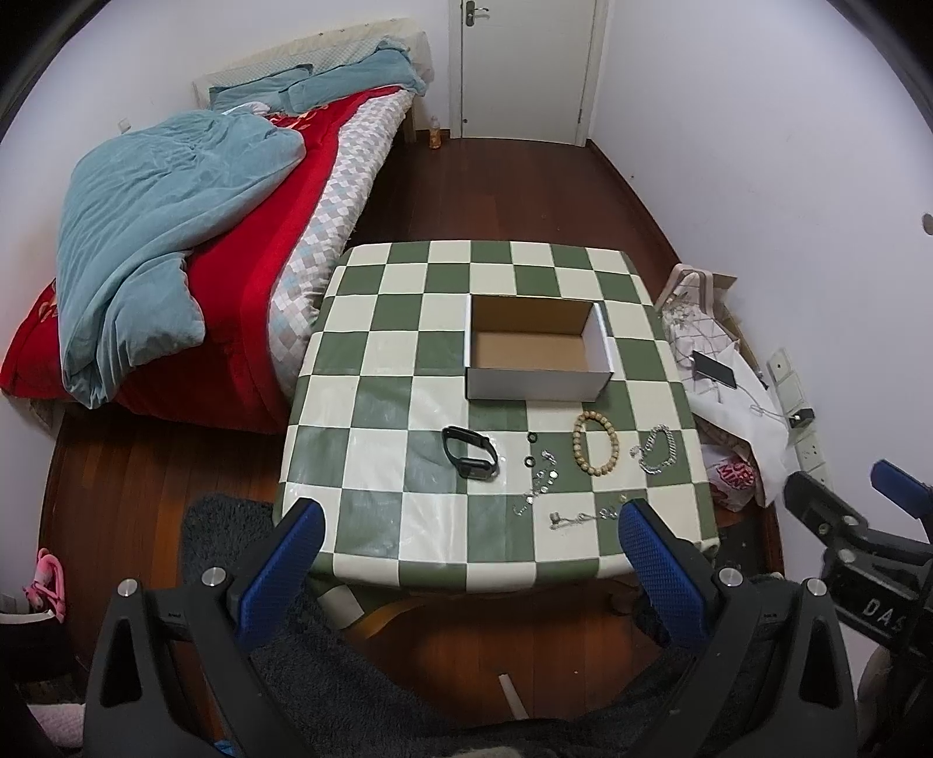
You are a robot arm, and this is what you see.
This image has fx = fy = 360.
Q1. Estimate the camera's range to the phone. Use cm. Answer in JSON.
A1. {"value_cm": 78.8}

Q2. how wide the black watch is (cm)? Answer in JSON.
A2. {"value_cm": 6.1}

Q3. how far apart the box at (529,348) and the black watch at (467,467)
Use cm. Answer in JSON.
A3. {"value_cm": 20.5}

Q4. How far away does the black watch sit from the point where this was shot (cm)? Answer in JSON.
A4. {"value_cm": 39.4}

